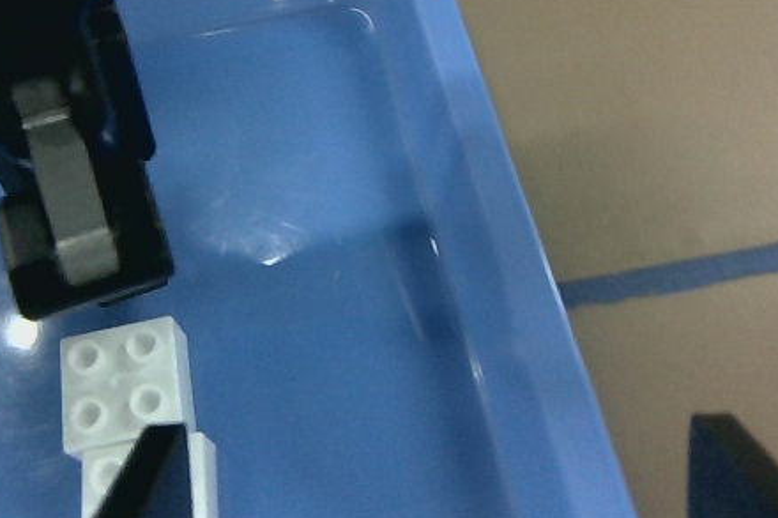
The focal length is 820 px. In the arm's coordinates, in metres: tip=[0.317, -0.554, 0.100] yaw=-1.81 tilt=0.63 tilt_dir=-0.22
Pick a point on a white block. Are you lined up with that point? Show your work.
White block: at (124, 373)
Spot straight below the gripper: (423, 497)
Offset right in the picture ≈ -0.086 m
Offset up in the picture ≈ 0.033 m
Picture right, in the arm's axes = (cos(yaw), sin(yaw)) = (cos(-1.81), sin(-1.81)) = (-0.237, -0.972)
Picture up, in the arm's axes = (-sin(yaw), cos(yaw)) = (0.972, -0.237)
Move = offset right × picture right + offset up × picture up = -0.086 × (-0.237, -0.972) + 0.033 × (0.972, -0.237) = (0.052, 0.076) m
Target = tip + move = (0.317, -0.554) + (0.052, 0.076) = (0.369, -0.478) m
Distance to move = √(0.052² + 0.076²) = 0.092 m
Lined up (within 0.02 m)? 0.092 ≥ 0.02, so no
